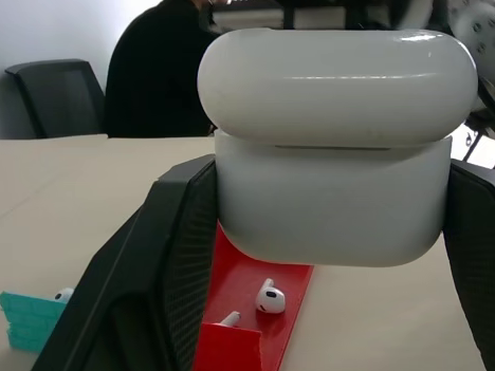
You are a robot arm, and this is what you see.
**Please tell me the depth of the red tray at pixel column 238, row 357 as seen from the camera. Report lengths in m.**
0.20

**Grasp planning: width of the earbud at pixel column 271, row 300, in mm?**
17

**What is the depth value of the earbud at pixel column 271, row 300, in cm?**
26

